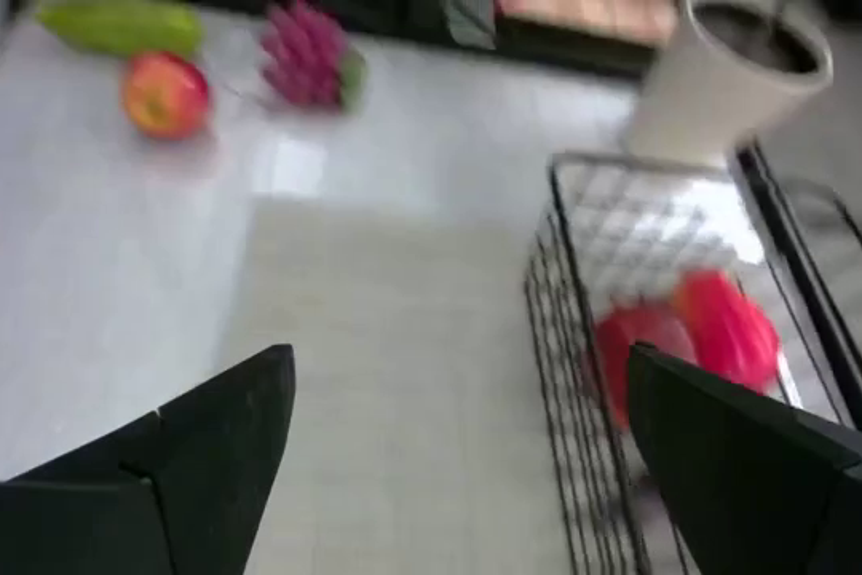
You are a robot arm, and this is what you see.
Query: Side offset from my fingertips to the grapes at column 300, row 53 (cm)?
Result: left by 11.2 cm
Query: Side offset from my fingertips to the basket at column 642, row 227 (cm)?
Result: right by 18.8 cm
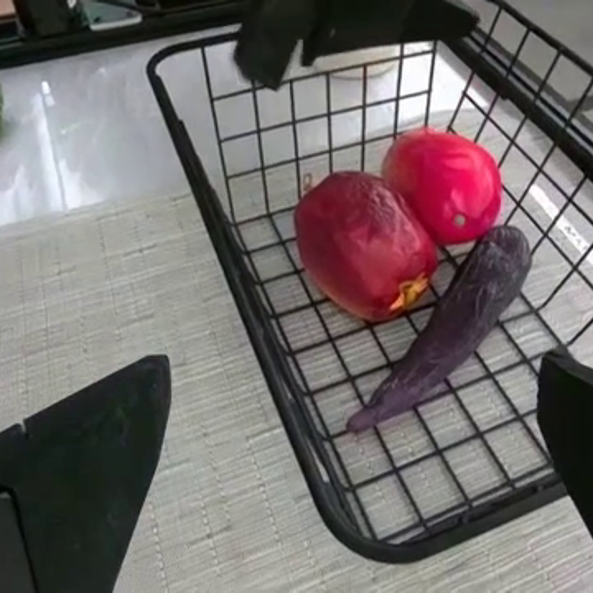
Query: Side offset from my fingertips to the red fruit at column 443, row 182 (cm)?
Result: right by 6.4 cm
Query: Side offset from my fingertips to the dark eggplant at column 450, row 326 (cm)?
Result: right by 6.5 cm
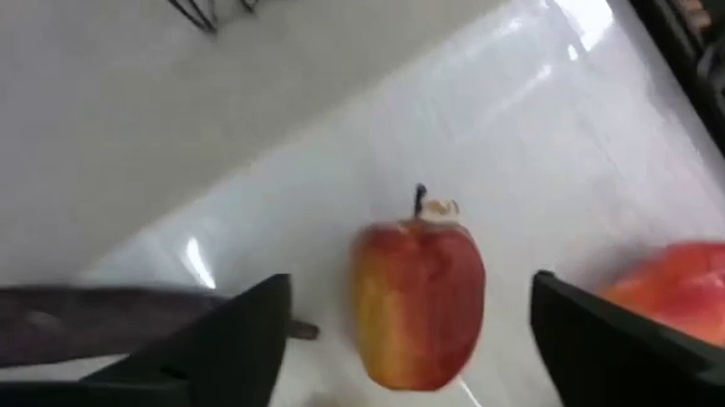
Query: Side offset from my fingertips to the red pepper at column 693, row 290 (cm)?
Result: right by 16.4 cm
